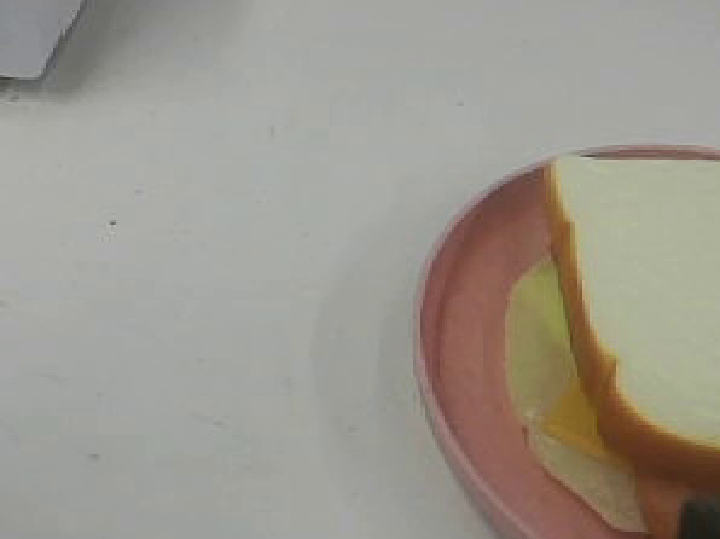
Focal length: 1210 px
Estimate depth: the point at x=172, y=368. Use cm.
44.7 centimetres.
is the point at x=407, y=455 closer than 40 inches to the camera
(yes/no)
Yes.
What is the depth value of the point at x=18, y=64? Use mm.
516 millimetres.
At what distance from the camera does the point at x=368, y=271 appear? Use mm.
484 millimetres.
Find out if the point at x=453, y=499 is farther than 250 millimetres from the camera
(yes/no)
Yes.
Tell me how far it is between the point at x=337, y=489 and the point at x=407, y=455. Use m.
0.029 metres.
